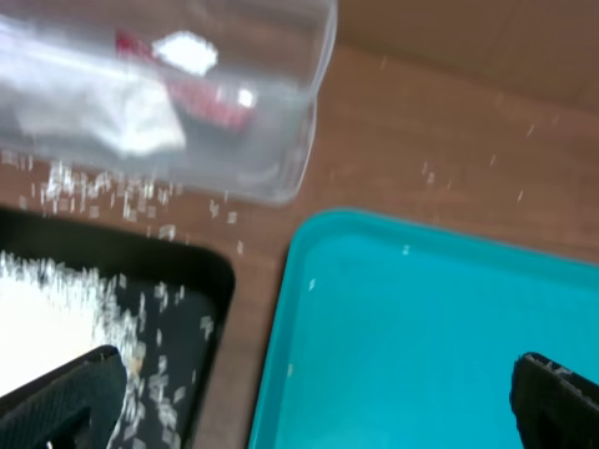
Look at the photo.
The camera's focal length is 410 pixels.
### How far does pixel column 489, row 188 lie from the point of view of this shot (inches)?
15.5

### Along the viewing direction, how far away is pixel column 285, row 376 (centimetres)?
23.9

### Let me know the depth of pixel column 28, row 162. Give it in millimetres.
318

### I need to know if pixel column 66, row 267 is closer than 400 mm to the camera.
yes

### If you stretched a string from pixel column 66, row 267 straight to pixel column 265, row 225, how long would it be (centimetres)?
13.5

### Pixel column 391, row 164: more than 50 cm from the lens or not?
no

